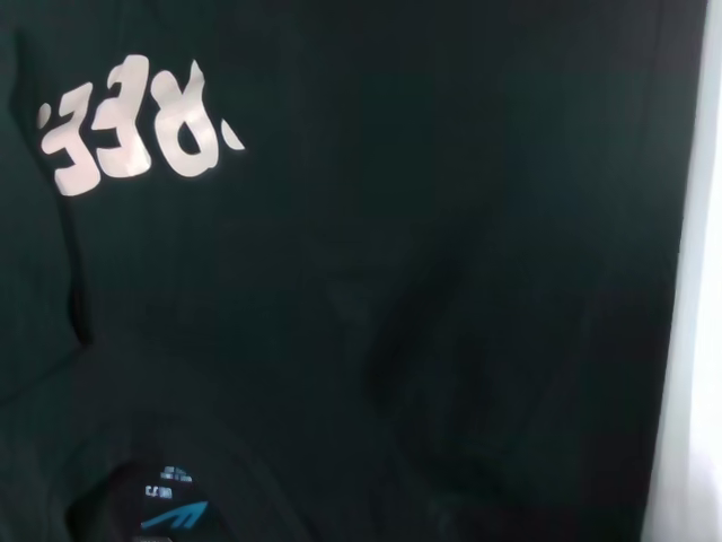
Between the point at x=454, y=248 and the point at x=100, y=430, which is nearer the lens? -> point at x=454, y=248
Between the point at x=130, y=424 and the point at x=436, y=153, which is further from where the shot was taken? -> point at x=130, y=424
how far away is the point at x=399, y=484 from the shirt at pixel x=451, y=283
Measure in meters. Digits only. -> 0.071
How far away from the viewer does the shirt at pixel x=451, y=283 sit in meters? Digits only. -> 0.222
The point at x=335, y=497 is how far from the camera in meters? Digits only. -> 0.248
What is the distance between the camera and the point at x=399, y=484 in meters? Digits only. -> 0.234
